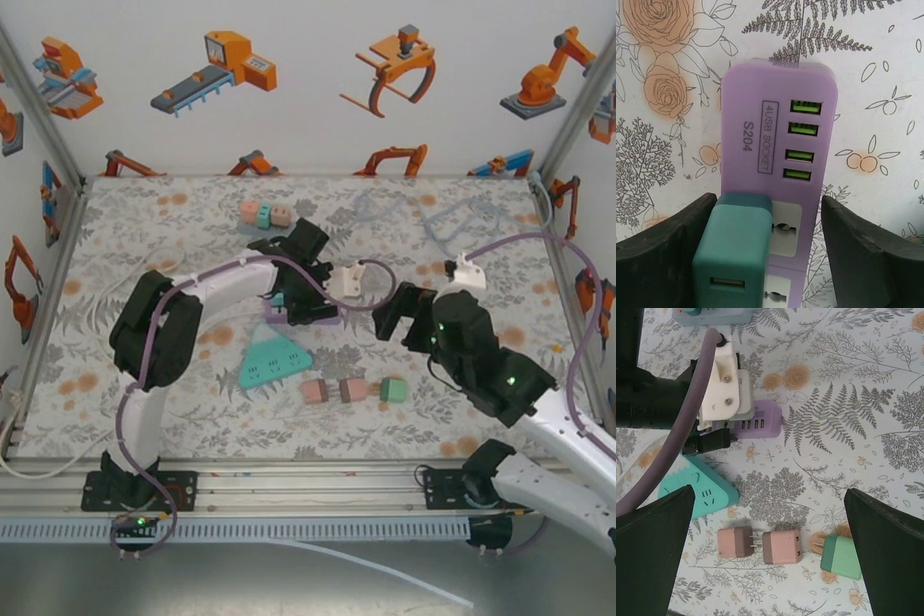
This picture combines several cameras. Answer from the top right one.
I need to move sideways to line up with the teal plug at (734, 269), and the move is 0.011 m left.
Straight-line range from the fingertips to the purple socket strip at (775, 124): 0.049 m.
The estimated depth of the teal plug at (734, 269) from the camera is 0.091 m.
